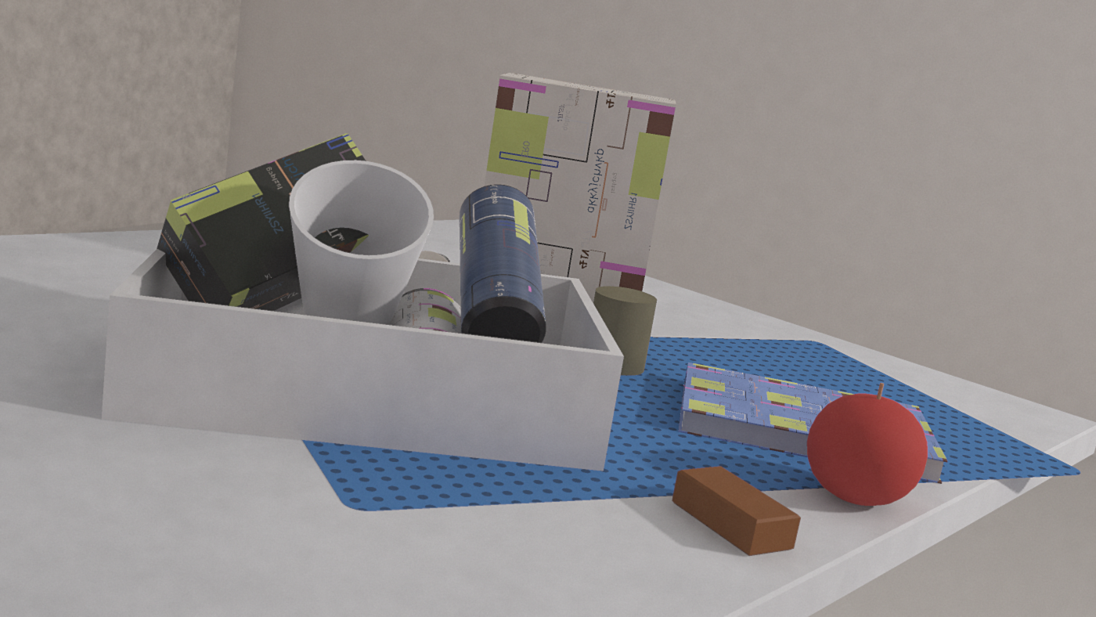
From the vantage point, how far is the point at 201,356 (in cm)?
67.2

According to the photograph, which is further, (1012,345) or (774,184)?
(774,184)

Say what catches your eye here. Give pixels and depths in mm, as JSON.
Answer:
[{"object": "can", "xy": [500, 266], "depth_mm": 730}, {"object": "cylinder", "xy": [628, 322], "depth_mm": 913}]

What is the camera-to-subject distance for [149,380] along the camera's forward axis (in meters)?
0.672

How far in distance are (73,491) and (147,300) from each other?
0.409ft

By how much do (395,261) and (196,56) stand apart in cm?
442.5

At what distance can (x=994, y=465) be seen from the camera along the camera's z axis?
33.46 inches

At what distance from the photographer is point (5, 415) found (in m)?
0.660

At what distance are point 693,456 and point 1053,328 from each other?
3292mm

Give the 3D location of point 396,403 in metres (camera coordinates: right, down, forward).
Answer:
(-0.091, 0.057, 0.693)

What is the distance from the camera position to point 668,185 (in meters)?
4.200

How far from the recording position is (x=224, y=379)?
67.7 cm

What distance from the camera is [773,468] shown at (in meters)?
0.770

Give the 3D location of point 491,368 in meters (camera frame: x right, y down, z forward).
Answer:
(-0.034, 0.036, 0.693)

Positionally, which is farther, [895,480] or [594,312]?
[594,312]

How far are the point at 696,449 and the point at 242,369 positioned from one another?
30.4cm

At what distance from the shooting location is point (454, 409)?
2.289 feet

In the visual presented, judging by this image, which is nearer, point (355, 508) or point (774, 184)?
point (355, 508)
